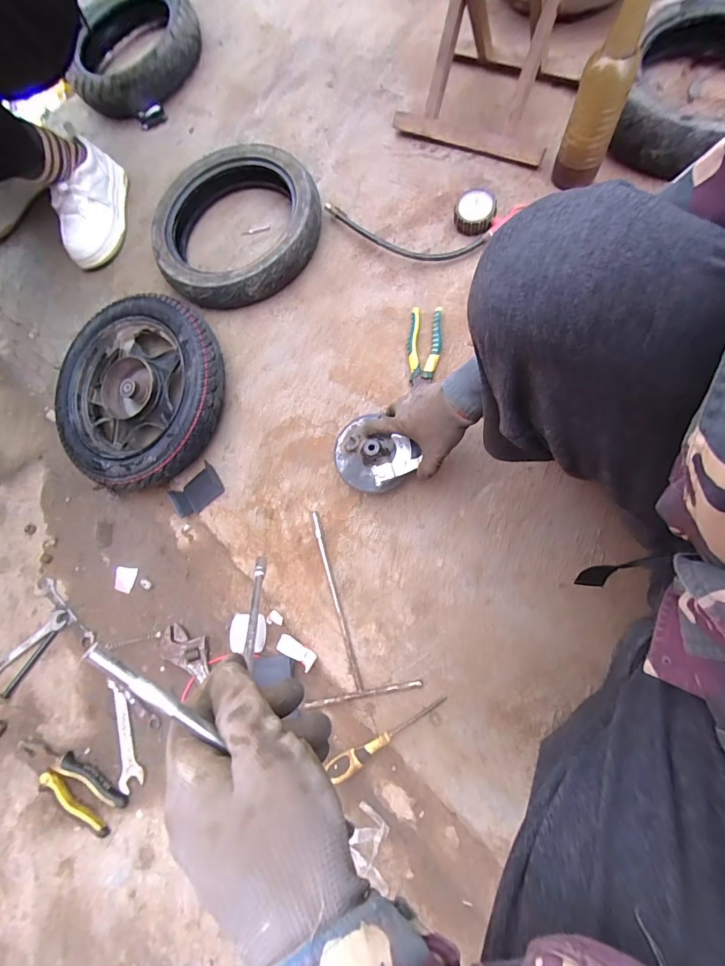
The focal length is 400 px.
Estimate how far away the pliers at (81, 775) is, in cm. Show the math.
Edge pixels: (29, 737), (120, 809)
Physical size across the view ≈ 17.7 cm
Size in the image = √((120 − 29)² + (809 − 737)²) = 116 px
Distance from the camera = focal length × physical size / size in the image = 400 × 17.7 / 116 = 61.0 cm
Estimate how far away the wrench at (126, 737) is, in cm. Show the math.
Edge pixels: (114, 682), (126, 795)
Physical size across the view ≈ 18.2 cm
Size in the image = √((126 − 114)² + (795 − 682)²) = 114 px
Distance from the camera = focal length × physical size / size in the image = 400 × 18.2 / 114 = 63.9 cm
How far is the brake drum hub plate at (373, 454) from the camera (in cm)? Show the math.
Edge pixels: (340, 431), (400, 481)
Physical size across the view ≈ 12.2 cm
Size in the image = √((400 − 340)² + (481 − 431)²) = 78 px
Distance from the camera = focal length × physical size / size in the image = 400 × 12.2 / 78 = 62.6 cm
